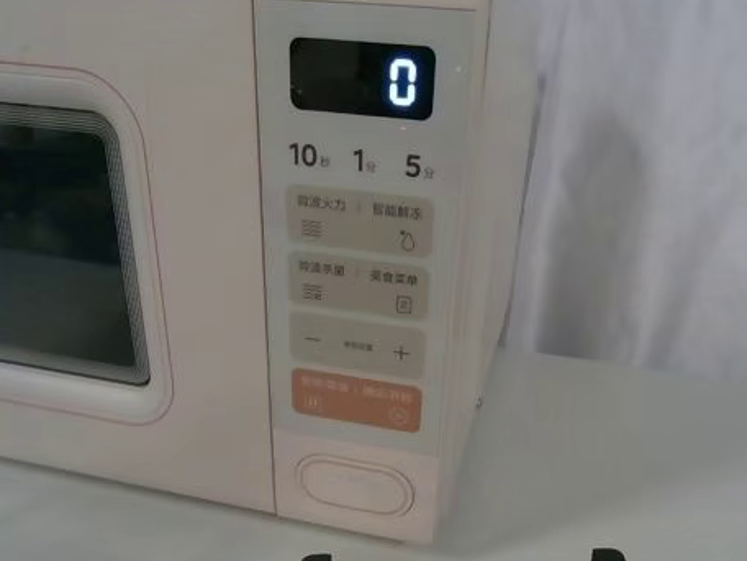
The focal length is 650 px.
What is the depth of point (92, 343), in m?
0.308
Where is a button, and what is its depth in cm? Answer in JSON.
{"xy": [339, 483], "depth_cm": 30.6}
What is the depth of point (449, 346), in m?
0.265
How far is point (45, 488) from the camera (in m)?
0.350
